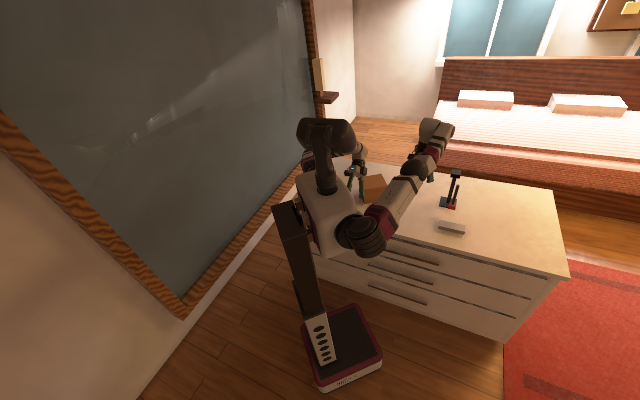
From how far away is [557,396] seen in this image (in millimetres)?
1517

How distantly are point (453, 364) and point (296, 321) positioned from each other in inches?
42.87

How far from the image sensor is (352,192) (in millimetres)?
1771

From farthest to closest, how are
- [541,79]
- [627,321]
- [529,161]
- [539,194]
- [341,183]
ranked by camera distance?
[541,79] > [529,161] > [627,321] > [539,194] > [341,183]

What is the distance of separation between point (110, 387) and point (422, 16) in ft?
14.812

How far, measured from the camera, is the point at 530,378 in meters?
1.592

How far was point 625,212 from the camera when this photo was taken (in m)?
2.255

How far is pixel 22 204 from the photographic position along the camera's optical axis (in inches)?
43.14

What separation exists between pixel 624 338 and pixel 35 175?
3.218 m

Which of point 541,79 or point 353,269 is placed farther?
point 541,79

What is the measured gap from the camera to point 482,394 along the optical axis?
1.580m

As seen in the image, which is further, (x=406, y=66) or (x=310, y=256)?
(x=406, y=66)

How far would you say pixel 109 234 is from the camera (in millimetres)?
1287

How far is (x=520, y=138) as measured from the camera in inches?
98.55

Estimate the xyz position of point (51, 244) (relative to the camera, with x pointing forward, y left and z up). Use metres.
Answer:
(1.207, 1.211, -0.201)

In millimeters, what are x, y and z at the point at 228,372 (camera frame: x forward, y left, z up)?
(1829, 625, -1179)

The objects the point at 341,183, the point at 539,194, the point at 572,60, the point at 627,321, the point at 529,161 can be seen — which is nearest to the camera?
the point at 341,183

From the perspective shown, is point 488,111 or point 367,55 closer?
point 488,111

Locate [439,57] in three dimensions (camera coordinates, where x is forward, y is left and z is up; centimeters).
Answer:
(341.9, -152.7, 182.0)

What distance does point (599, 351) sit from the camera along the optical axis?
165.3 cm

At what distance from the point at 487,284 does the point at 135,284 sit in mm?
2000

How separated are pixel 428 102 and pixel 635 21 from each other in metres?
1.970

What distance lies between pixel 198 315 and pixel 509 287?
2.137m
